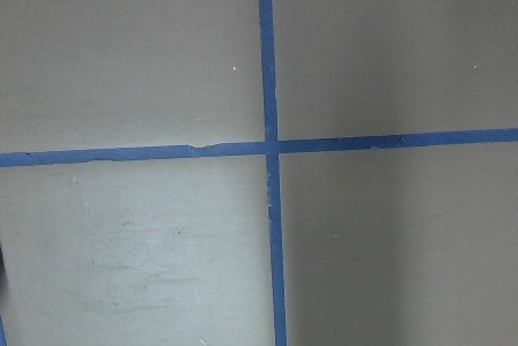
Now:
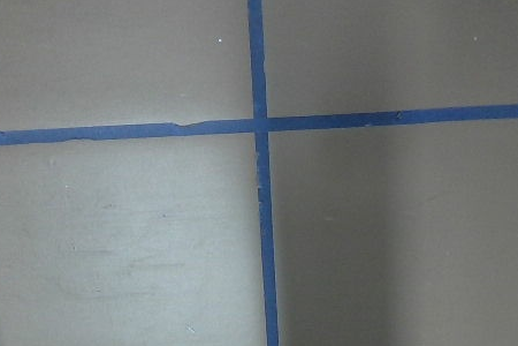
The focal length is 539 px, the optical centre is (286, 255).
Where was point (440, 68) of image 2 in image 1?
[442, 94]
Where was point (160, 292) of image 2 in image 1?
[174, 305]
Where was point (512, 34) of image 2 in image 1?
[511, 62]
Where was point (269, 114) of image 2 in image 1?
[280, 137]
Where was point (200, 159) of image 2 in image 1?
[214, 179]
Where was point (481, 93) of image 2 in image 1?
[481, 118]
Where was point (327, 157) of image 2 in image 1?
[335, 178]
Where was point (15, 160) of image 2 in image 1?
[39, 180]
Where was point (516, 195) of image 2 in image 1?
[515, 214]
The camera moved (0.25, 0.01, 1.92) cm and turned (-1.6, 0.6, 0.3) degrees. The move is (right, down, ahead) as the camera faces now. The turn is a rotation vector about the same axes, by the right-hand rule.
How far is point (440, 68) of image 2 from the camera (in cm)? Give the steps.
Match in image 1: (442, 94)
Lens distortion: small
Corrected for the turn = (442, 94) rotated by (1.6, -0.6, -0.3) degrees = (436, 77)
Disparity in y = 77 - 68 = 9 px, too small to triangulate
Estimated depth ~ 38.3 cm
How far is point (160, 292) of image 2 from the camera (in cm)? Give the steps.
Match in image 1: (174, 305)
Lens distortion: small
Corrected for the turn = (174, 305) rotated by (1.6, -0.6, -0.3) degrees = (169, 291)
Disparity in x = 169 - 160 = 9 px, too small to triangulate
Estimated depth ~ 43.1 cm
